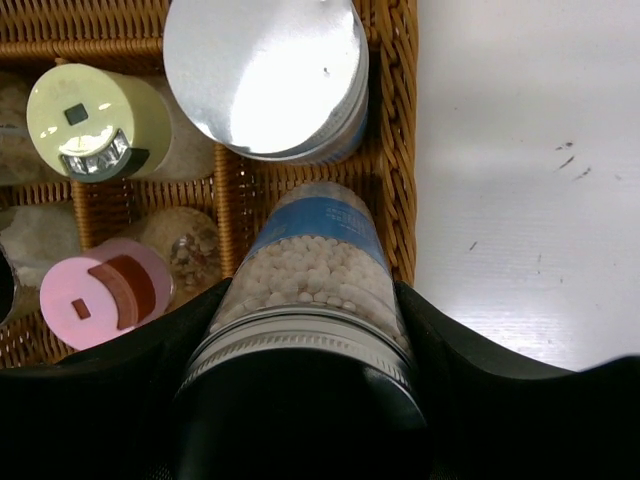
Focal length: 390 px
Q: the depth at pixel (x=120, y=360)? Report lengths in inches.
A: About 2.9 inches
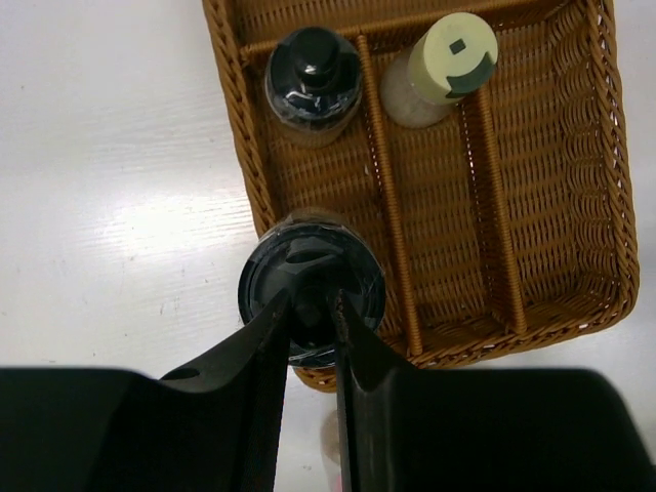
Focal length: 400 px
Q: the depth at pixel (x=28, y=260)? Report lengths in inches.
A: About 14.1 inches
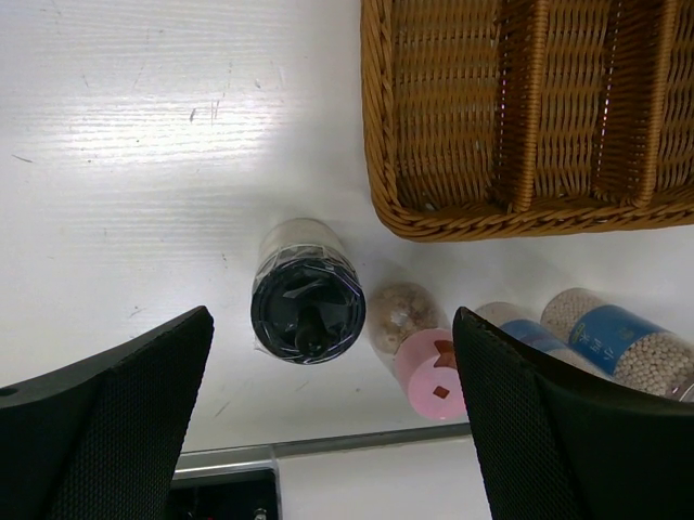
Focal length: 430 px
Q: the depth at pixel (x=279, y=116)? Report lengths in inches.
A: About 11.7 inches
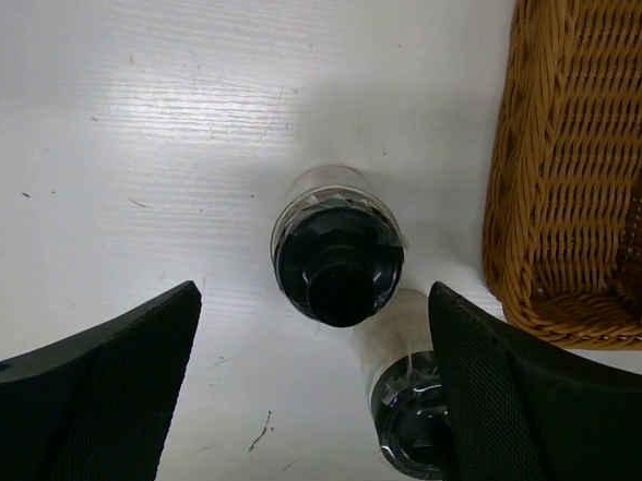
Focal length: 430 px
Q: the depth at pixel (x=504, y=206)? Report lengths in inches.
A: About 10.2 inches
